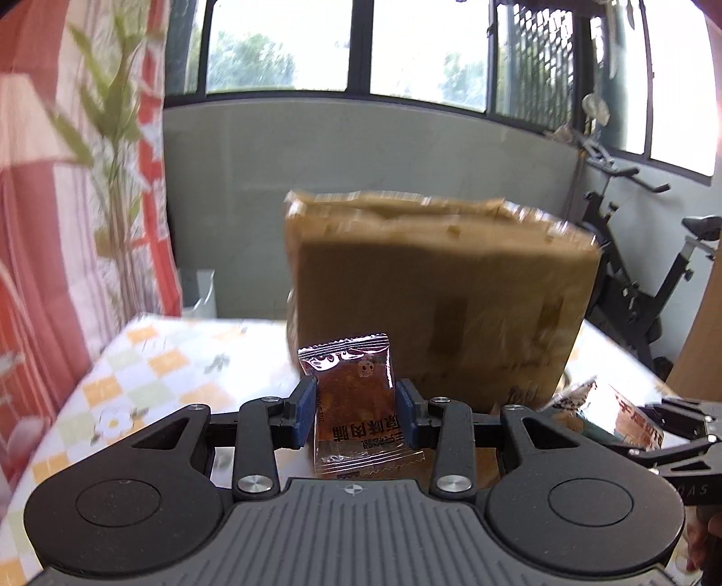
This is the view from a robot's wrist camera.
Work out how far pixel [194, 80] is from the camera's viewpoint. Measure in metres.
1.164 m

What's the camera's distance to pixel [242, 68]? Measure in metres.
1.202 m

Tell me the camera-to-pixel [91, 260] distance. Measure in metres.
0.430 m

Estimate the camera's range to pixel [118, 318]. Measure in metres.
0.522 m

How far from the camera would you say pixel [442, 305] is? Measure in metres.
0.257 m

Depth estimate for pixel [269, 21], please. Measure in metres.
1.111 m

